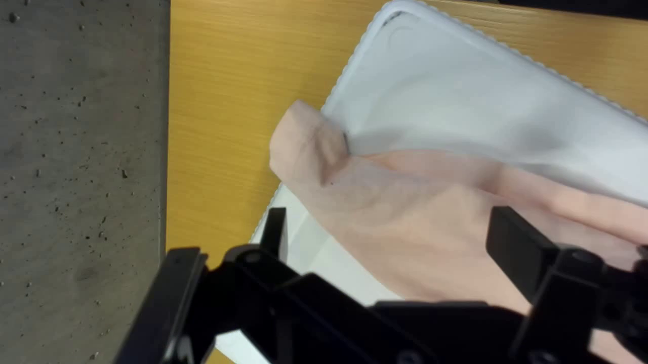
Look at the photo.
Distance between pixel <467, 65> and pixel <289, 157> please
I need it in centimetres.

9.8

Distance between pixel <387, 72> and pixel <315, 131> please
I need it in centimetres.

4.7

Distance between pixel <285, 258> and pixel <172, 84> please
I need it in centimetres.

34.0

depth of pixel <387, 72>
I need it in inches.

7.4

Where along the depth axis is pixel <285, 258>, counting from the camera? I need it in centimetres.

14.5

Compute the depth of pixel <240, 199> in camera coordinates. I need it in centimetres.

42.7

